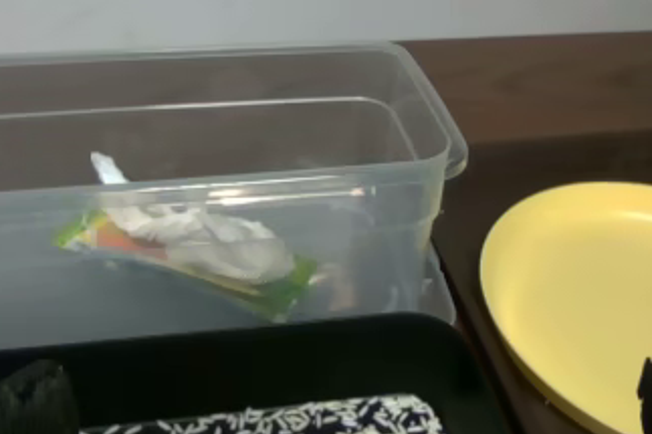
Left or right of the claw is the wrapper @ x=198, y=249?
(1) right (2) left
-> (2)
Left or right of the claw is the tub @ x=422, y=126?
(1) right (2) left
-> (1)
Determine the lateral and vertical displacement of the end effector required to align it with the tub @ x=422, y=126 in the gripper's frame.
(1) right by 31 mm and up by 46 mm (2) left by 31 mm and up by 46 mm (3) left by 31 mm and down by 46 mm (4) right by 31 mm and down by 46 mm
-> (4)
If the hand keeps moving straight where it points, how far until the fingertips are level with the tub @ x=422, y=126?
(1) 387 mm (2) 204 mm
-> (2)
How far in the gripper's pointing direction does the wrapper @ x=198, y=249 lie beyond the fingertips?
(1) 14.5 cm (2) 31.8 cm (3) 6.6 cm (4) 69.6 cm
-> (1)
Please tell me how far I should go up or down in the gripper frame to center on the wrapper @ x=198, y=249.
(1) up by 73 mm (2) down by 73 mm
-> (2)
